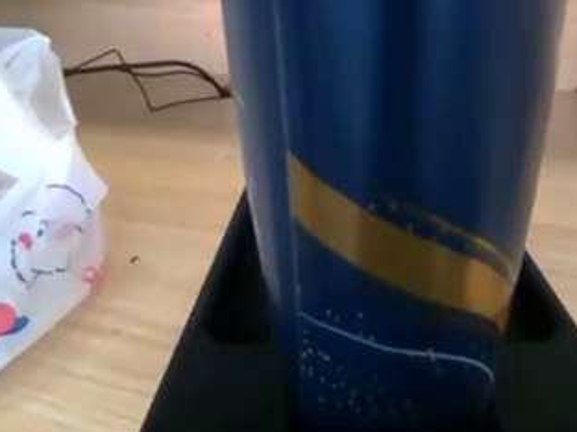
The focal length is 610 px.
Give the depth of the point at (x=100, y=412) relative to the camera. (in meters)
Relative to the camera, the point at (x=100, y=412) sits at a depth of 0.297 m.

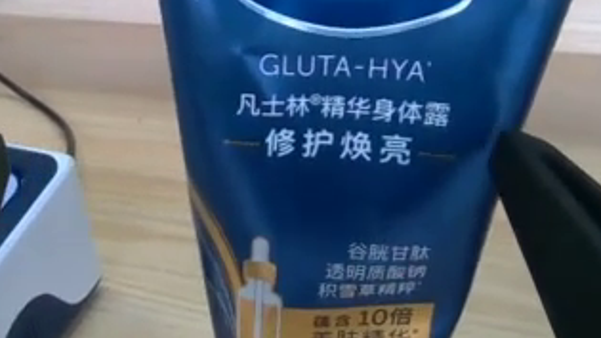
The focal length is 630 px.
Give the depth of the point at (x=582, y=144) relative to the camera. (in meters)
Relative to the camera, the point at (x=582, y=144) sits at a depth of 0.377 m.

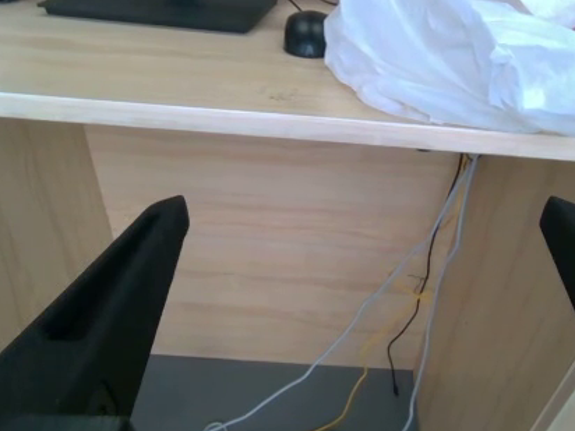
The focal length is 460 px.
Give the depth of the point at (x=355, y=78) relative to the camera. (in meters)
Relative to the camera, the point at (x=355, y=78) sits at a depth of 0.363 m.

